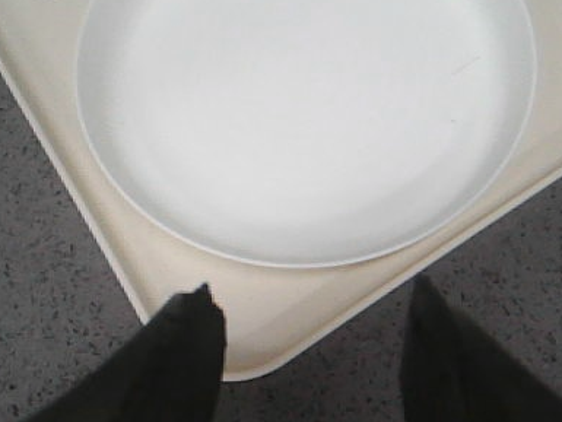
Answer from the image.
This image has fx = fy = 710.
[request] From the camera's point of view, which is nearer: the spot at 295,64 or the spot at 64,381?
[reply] the spot at 64,381
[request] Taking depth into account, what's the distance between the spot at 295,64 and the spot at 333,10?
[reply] 32mm
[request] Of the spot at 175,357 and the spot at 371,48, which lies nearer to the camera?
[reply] the spot at 175,357
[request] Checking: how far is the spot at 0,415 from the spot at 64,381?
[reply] 24mm
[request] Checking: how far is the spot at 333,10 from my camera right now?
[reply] 311mm
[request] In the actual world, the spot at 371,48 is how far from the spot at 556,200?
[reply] 99mm
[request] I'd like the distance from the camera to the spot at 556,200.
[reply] 273mm
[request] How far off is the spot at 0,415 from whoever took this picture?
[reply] 261mm
